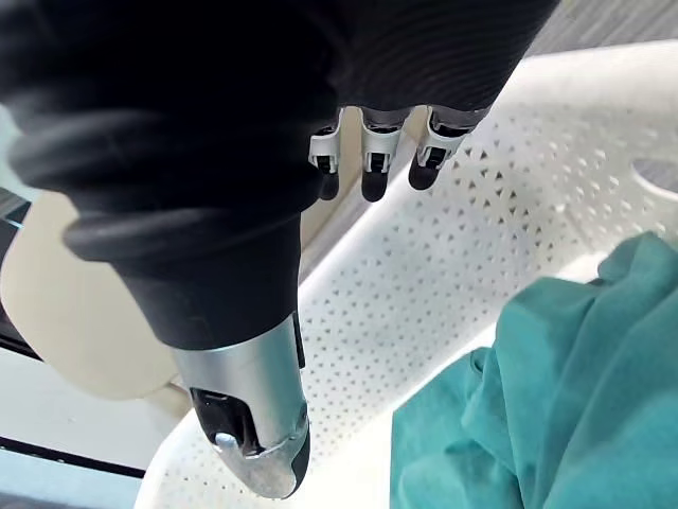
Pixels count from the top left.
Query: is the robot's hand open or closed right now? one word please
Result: open
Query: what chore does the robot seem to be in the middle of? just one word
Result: laundry
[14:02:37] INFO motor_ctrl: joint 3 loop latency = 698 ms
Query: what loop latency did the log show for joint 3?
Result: the log showed a loop latency of 698 ms for joint 3.
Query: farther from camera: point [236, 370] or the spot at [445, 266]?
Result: the spot at [445, 266]
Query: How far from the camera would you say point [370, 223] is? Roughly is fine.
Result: 8 inches
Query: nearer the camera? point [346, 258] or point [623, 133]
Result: point [623, 133]
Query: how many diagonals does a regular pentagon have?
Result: a regular pentagon has five diagonals.
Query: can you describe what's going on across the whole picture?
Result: a robot hand with black and silver fingers reaches in from the top left, over a white plastic basket full of little holes. some teal fabric is bunched up in the basket on the right. behind the hand there's a rounded cream-coloured shape and some pale surfaces with dark lines.
